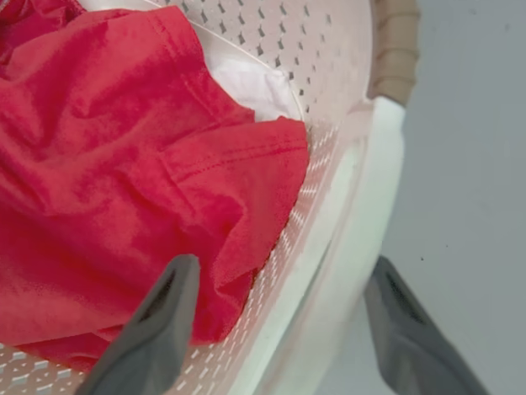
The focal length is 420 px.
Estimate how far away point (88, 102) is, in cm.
20.3
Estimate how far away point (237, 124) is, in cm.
21.0
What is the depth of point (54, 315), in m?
0.182
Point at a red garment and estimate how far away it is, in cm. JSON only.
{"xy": [72, 181], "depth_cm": 19.6}
